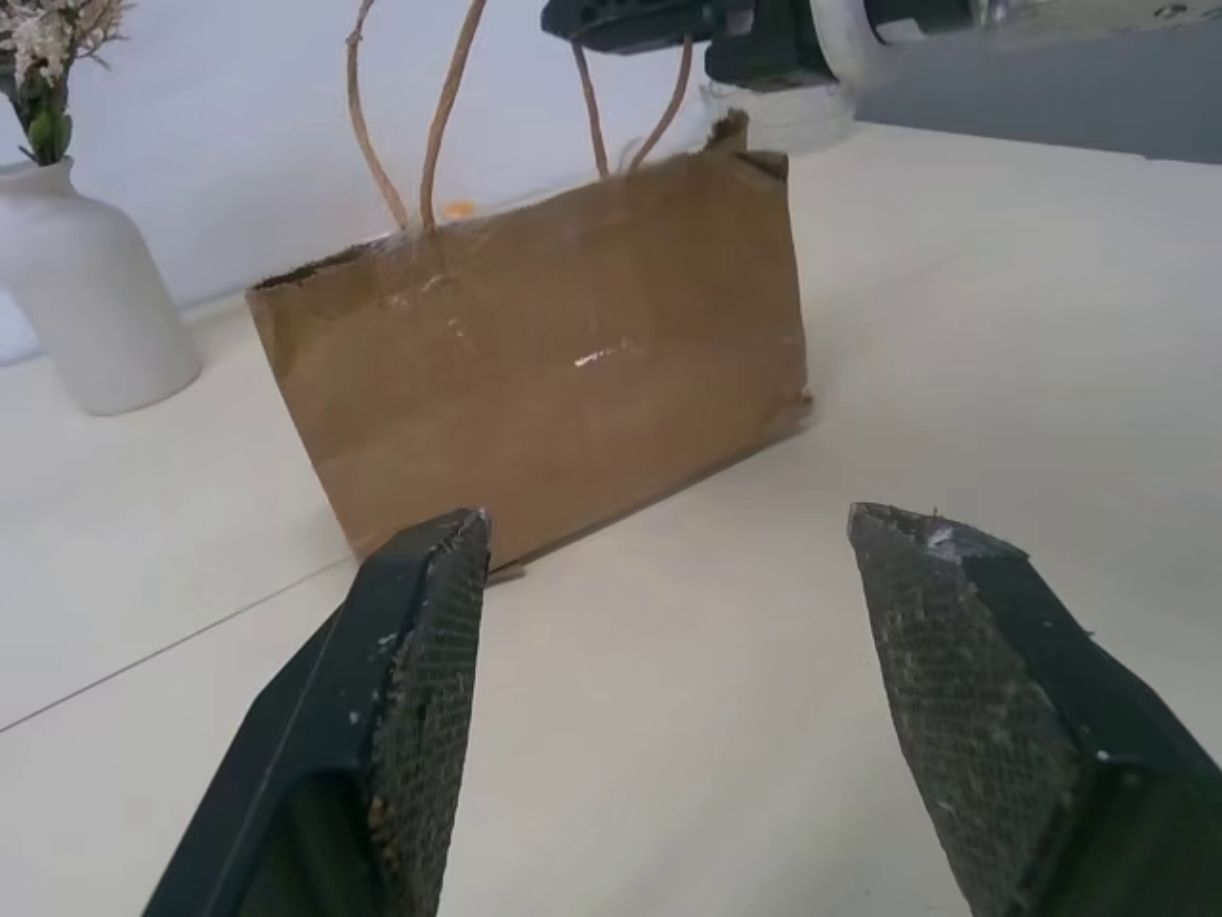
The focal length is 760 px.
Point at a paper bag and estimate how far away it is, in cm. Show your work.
Pixel: (545, 392)
Edge pixels: (304, 443), (798, 301)
Size in pixels = √((798 − 304)² + (443 − 301)²) = 514 px
Real size ≈ 19.9 cm
Depth = focal length × real size / size in pixels = 760 × 19.9 / 514 = 29.4 cm
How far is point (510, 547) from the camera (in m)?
0.292
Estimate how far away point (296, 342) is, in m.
0.258
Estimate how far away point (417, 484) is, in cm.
27.5
